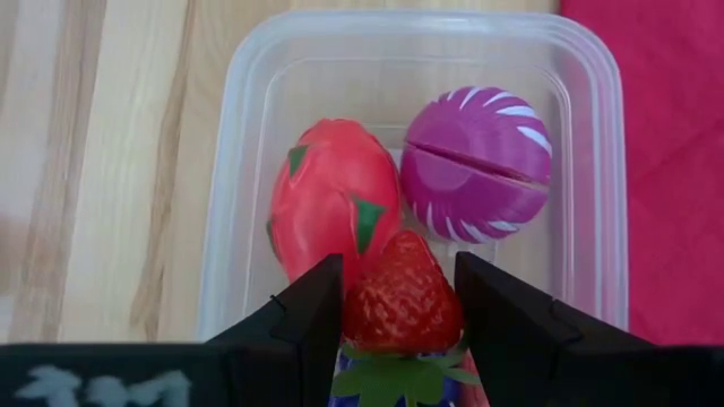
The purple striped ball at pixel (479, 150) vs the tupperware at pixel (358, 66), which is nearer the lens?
purple striped ball

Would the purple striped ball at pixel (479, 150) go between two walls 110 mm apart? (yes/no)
yes

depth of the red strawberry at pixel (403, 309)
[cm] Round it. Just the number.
9

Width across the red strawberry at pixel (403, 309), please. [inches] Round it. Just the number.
1

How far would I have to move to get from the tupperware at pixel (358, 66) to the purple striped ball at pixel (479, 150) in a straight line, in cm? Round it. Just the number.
8

